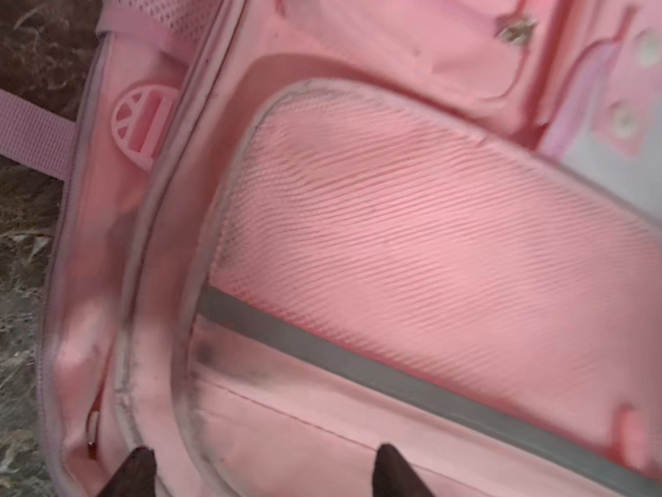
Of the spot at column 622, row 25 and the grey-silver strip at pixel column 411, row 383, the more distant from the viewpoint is the spot at column 622, row 25.
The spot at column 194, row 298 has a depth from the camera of 0.113 m.
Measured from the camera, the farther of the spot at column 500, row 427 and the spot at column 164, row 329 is the spot at column 500, row 427.
